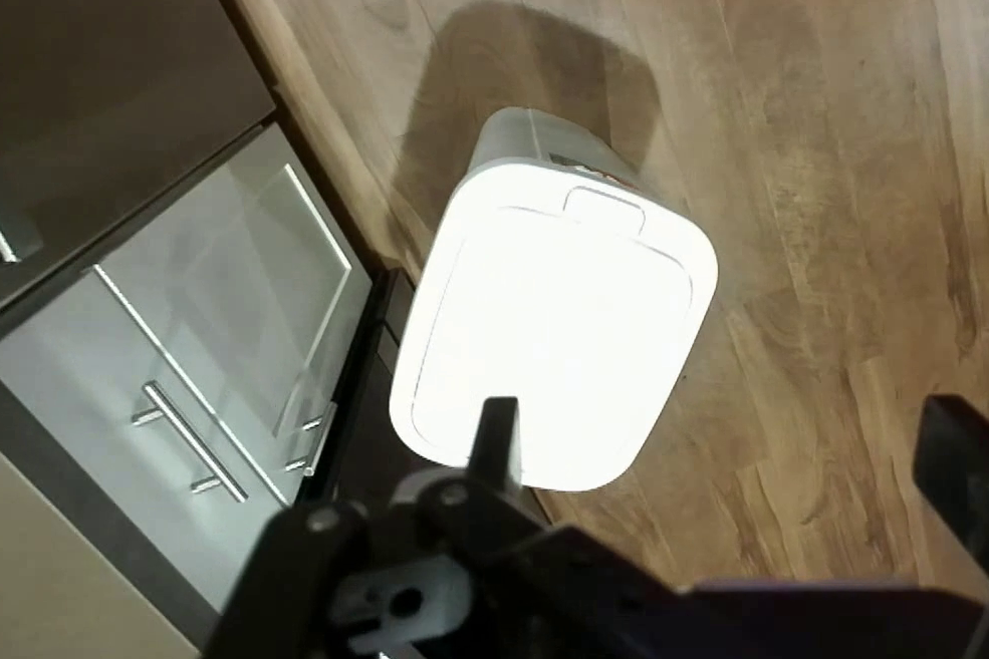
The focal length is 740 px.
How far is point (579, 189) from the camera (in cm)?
75.8
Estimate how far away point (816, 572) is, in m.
1.905
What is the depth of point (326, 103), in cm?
123.0
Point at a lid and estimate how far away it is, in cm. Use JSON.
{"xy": [561, 307], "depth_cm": 80.8}
